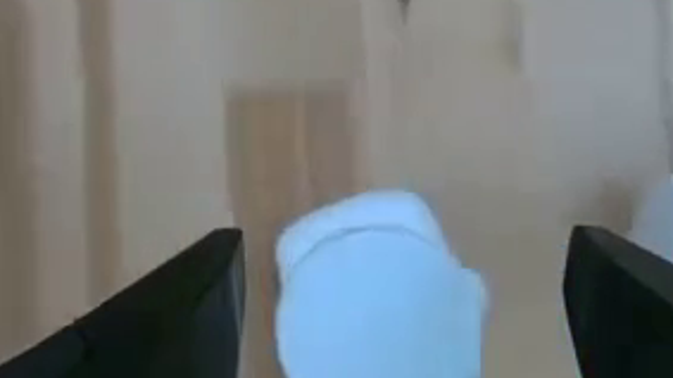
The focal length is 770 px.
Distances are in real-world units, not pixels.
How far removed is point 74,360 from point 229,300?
1.11 inches

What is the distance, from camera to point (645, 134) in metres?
0.226

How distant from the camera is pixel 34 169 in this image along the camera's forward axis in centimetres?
23.3

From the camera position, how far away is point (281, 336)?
15.0 cm

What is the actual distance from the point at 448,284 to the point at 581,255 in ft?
0.162

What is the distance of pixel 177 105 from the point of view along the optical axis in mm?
232

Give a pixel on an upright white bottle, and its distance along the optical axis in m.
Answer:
(379,345), 0.149 m

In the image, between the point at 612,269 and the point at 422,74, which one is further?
the point at 422,74

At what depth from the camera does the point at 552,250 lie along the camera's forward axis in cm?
22.8

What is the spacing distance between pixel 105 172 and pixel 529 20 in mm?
135

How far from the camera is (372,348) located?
5.86 inches

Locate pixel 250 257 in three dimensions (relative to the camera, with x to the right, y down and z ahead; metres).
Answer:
(-0.025, 0.020, 0.231)

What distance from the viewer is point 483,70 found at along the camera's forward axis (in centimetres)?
22.8

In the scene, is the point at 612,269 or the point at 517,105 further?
the point at 517,105

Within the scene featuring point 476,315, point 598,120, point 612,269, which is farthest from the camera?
point 598,120

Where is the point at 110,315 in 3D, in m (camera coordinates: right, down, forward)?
(-0.022, 0.012, 0.078)

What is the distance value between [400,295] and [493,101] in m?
0.098

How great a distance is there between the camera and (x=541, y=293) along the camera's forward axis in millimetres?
229
